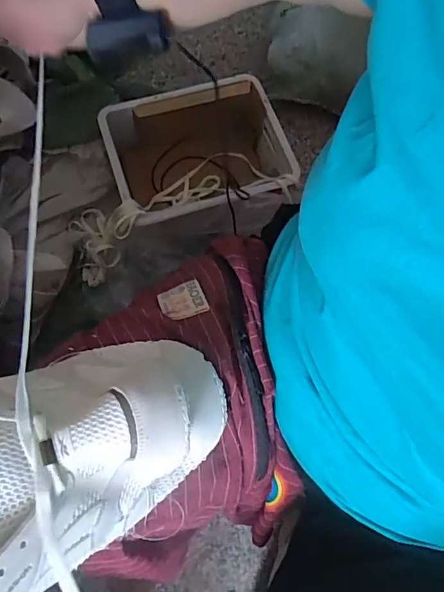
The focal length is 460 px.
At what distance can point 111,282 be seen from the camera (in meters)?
0.788

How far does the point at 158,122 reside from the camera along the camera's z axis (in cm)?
80.7

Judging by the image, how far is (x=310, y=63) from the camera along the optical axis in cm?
90.5

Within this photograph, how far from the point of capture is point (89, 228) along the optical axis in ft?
2.739

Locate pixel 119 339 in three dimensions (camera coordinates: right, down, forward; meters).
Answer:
(-0.084, 0.035, 0.373)

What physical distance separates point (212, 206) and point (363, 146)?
0.528 m

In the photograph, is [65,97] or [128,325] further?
[65,97]

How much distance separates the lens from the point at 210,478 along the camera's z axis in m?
0.360

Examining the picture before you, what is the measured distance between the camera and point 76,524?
296 mm

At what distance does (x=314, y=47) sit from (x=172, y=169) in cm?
36.5

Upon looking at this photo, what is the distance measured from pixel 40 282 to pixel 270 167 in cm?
44.5

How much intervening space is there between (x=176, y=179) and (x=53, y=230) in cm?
25.3

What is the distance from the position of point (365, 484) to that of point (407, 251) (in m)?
0.195

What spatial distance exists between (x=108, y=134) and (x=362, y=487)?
0.677 meters

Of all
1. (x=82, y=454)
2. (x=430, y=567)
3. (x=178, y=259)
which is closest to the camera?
(x=82, y=454)

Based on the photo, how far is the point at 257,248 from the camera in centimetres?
42.8

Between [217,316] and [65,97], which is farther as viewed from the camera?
[65,97]

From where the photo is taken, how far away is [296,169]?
773mm

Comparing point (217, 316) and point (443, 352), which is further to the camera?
point (217, 316)

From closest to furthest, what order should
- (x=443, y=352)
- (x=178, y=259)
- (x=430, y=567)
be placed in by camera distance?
(x=443, y=352) → (x=430, y=567) → (x=178, y=259)

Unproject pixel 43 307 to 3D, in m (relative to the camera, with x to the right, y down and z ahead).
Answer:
(-0.291, 0.018, 0.745)

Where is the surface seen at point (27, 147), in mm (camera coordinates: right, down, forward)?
(-349, -267, 821)

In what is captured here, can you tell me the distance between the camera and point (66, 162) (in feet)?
2.782
